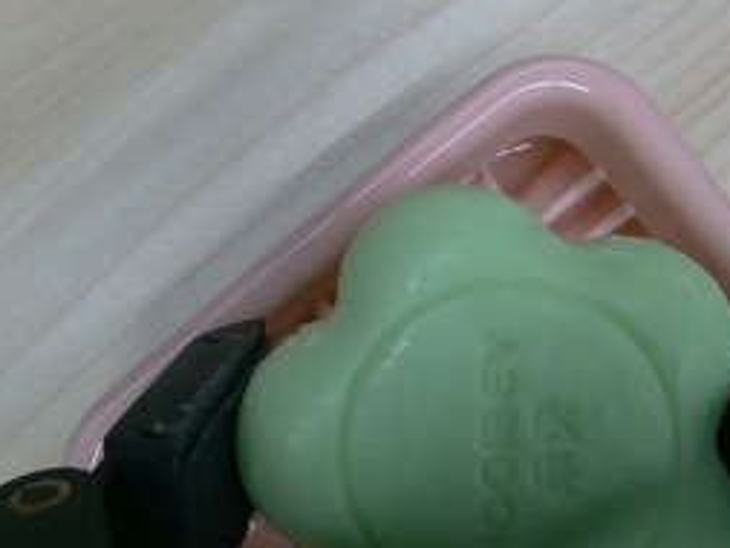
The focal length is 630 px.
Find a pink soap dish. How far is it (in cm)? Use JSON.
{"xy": [552, 137], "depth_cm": 12.2}
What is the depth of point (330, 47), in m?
0.13
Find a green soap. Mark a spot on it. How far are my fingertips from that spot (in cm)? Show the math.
Where the fingertips would meet: pixel (469, 364), depth ≈ 11.4 cm
Green soap: pixel (477, 454), depth ≈ 7.1 cm
Forward = object depth - fingertip depth = 7.1 - 11.4 = -4.3 cm
Right of the fingertips ≈ -0.3 cm
Down from the fingertips ≈ 0.7 cm
Distance = sqrt(forward^2 + right^2 + down^2) = sqrt((-4.3)^2 + (-0.3)^2 + 0.7^2) = 4.4 cm
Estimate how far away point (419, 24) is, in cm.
13.5
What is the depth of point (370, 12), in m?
0.13
